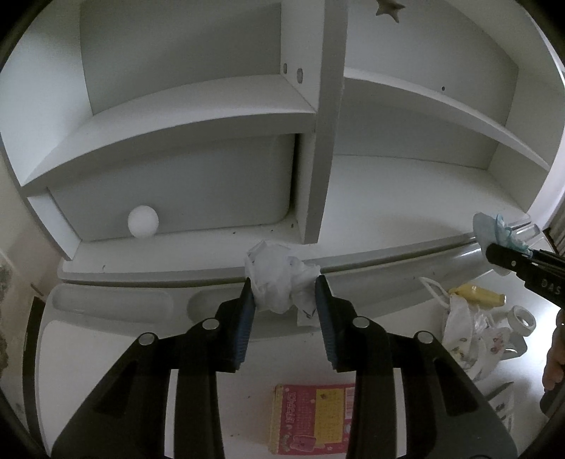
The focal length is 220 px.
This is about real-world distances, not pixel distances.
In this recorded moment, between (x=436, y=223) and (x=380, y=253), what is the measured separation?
0.098 meters

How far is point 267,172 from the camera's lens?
0.479 feet

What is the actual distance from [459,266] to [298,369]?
0.166m

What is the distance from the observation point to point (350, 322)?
0.245ft

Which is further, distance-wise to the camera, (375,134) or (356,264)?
(375,134)

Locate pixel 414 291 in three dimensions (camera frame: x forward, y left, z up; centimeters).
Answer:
(14.3, -10.4, -4.9)

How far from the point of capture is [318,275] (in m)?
0.112

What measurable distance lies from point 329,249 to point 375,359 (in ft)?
0.368

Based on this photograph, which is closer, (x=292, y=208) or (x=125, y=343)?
(x=125, y=343)

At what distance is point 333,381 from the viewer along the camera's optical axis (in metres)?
0.105

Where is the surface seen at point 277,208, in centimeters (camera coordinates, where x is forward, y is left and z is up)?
(16.9, 0.4, 1.6)

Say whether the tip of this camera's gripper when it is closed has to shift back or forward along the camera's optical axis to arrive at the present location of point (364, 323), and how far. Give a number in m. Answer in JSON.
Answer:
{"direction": "back", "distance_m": 0.059}

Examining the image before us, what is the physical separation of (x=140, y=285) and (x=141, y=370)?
4.67 inches

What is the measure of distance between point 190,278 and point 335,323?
0.362 ft

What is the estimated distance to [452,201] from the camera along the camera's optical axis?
0.223m

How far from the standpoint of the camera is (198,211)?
16.2 centimetres

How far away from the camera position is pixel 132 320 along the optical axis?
122 millimetres

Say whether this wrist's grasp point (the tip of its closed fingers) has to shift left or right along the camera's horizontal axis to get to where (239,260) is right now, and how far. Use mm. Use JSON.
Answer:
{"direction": "left", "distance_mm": 31}

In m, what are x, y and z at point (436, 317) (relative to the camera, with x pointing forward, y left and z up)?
(0.126, -0.119, -0.068)

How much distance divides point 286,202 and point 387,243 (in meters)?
0.092

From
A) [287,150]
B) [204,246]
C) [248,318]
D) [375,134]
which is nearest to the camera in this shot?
[248,318]

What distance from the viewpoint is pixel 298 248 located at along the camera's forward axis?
0.163 metres

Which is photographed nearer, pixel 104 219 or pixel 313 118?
pixel 313 118

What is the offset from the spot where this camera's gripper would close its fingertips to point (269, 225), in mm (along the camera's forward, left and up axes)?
(49, 11, 38)

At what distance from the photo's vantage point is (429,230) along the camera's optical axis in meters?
0.182

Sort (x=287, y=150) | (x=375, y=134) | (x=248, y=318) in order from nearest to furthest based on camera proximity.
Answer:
1. (x=248, y=318)
2. (x=287, y=150)
3. (x=375, y=134)

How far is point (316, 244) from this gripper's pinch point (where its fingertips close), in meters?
0.050
